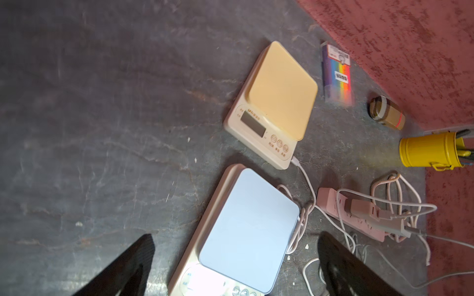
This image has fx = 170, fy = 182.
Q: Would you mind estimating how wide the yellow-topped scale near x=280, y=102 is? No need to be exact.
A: 14 cm
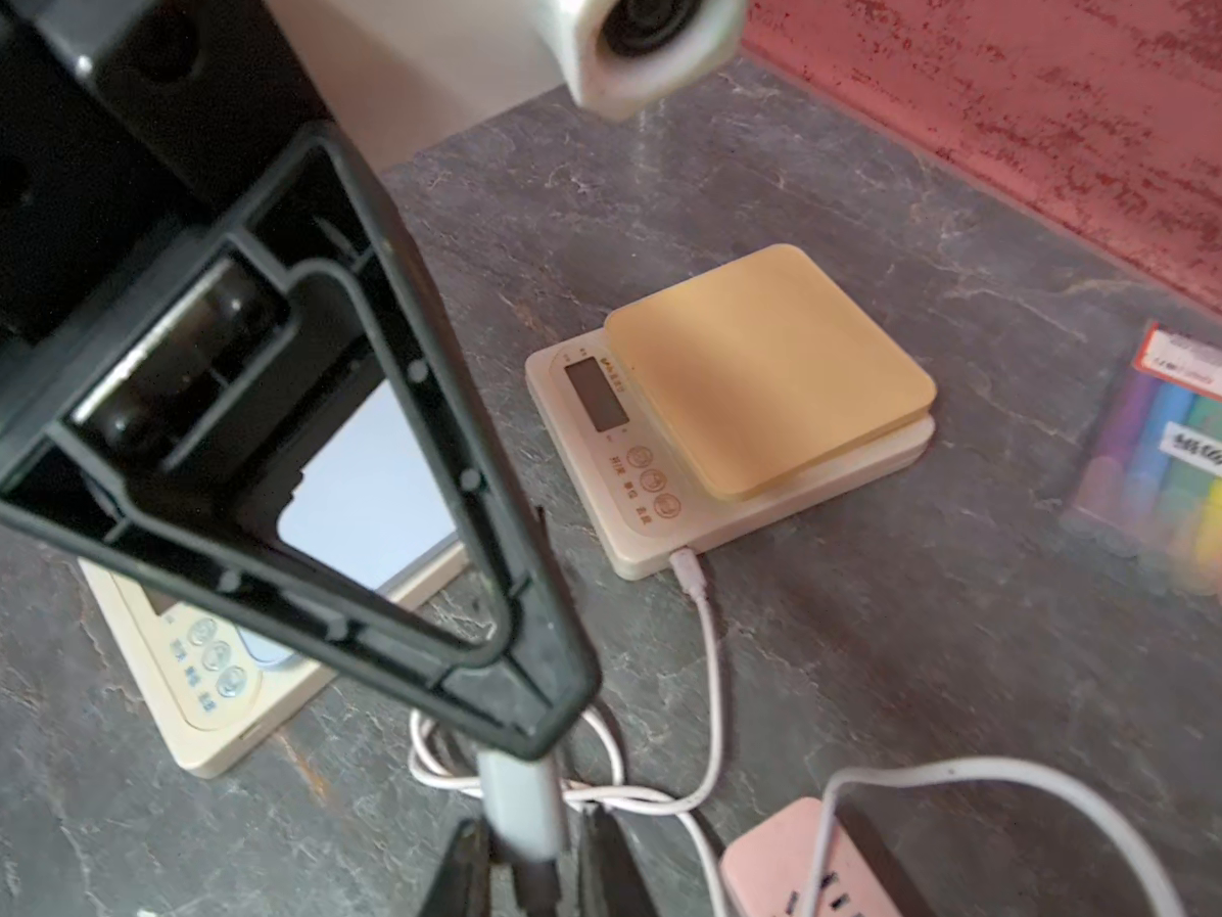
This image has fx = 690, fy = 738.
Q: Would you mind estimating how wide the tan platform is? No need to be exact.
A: 13 cm
